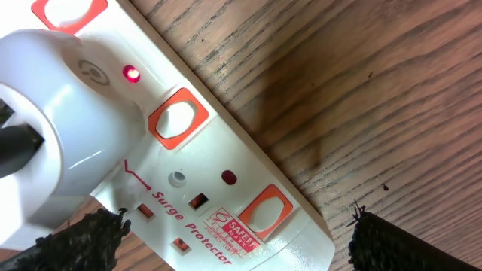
side offset from the fingertips to the socket at (226, 197)	Left: 0.5 centimetres
forward gripper travel left to the orange-framed switch at (265, 211)	1.0 centimetres
jaw tip to the white plug at (68, 113) distance	6.8 centimetres
